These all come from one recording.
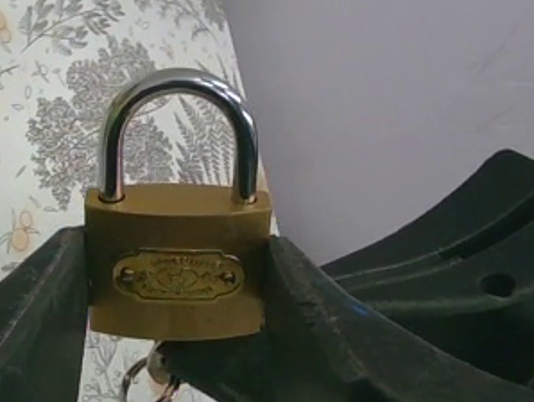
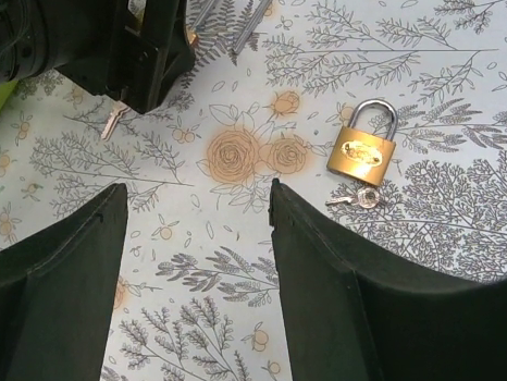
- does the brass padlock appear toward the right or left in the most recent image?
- Right
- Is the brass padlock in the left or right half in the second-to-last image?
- Left
